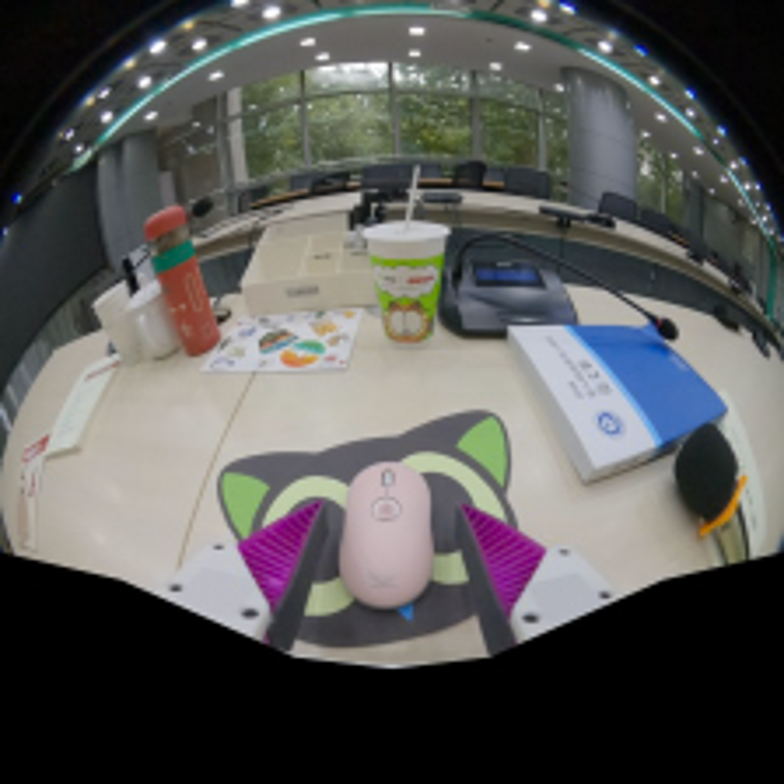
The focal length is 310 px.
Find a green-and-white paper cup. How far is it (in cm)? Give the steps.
Position in the image: (407, 281)
Edge pixels: (376, 278), (439, 278)
Apparent span = 439 − 376 = 63 px
Physical span ≈ 6.5 cm
Depth = focal length × physical span ÷ apparent span = 310 × 6.5 ÷ 63 = 32.0 cm
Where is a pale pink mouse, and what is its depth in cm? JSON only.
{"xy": [386, 533], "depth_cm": 16.6}
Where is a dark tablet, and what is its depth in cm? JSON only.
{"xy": [512, 288], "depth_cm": 38.2}
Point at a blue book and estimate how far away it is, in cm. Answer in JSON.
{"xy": [614, 386], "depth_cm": 25.4}
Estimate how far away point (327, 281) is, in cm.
41.6
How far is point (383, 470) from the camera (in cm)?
20.8
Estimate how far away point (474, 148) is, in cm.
361.6
